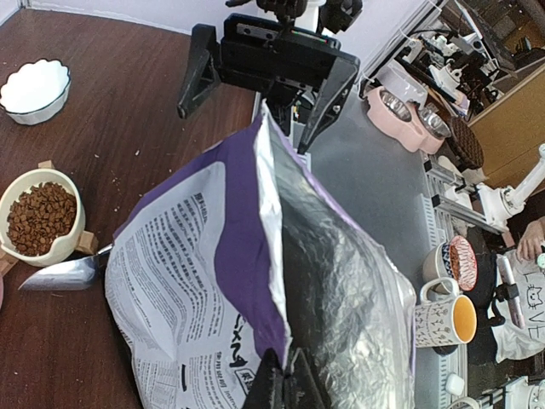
farthest of pixel (289, 252) and pixel (498, 94): pixel (498, 94)
pixel (350, 268) camera depth: 10.7 centimeters
pixel (48, 262) camera depth: 27.3 centimeters
farther of pixel (283, 101) and pixel (106, 118): pixel (283, 101)
camera-to-pixel (479, 340) distance: 61.9 centimeters
pixel (48, 262) distance from pixel (350, 268): 35.7 centimeters
